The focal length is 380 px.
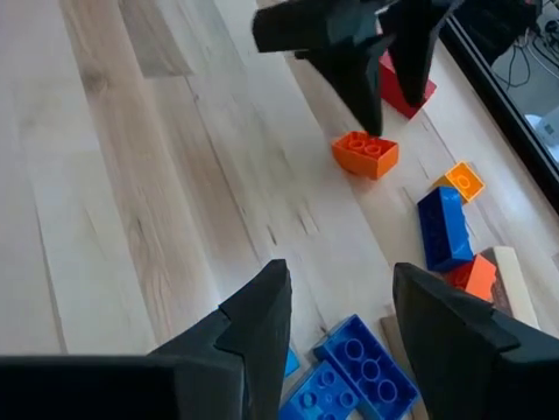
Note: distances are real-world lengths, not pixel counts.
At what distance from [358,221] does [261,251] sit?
0.086 meters

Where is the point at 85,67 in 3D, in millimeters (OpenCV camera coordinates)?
(-148, -109, 302)

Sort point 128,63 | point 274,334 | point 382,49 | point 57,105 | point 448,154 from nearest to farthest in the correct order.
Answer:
1. point 274,334
2. point 382,49
3. point 57,105
4. point 128,63
5. point 448,154

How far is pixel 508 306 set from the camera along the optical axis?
0.293 m

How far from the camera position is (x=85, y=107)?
0.939 ft

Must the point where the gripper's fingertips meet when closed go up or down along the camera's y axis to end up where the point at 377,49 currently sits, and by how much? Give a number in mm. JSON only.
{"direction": "up", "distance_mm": 113}

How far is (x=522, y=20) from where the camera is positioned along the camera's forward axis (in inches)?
71.10

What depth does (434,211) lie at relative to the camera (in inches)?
12.10

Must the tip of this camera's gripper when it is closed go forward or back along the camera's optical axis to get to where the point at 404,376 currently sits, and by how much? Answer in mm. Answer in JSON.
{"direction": "forward", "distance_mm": 126}

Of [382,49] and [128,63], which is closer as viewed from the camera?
[382,49]

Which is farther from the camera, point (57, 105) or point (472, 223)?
point (472, 223)

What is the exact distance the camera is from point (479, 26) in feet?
6.210

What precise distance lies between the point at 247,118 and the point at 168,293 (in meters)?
0.157

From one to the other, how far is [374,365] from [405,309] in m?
0.164

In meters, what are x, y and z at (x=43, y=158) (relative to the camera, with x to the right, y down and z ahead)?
(-0.155, -0.034, 0.261)

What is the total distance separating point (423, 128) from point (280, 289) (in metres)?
0.341

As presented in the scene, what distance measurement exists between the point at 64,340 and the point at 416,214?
27.1 cm

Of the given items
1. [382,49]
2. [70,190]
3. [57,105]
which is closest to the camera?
[382,49]

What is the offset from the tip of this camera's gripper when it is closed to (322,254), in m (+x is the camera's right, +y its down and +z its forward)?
(0.013, 0.015, 0.176)

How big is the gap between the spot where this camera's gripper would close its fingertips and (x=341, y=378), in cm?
14.8

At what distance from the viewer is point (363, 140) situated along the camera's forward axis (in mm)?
314

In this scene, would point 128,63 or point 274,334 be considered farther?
point 128,63

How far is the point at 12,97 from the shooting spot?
27.4 centimetres

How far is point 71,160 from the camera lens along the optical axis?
26.5 centimetres

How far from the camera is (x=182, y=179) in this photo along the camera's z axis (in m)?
0.281

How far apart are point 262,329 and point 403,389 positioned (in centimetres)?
20.2

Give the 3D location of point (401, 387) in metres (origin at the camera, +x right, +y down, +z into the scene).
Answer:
(0.077, 0.113, 0.234)
